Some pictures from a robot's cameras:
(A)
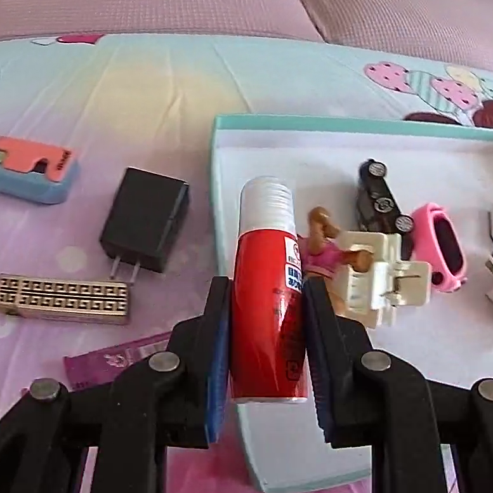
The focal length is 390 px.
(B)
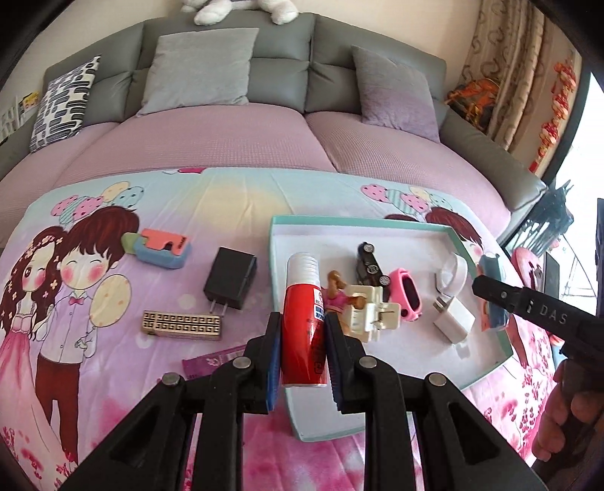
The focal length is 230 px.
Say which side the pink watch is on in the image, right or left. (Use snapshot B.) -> right
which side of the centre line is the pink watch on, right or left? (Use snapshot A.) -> right
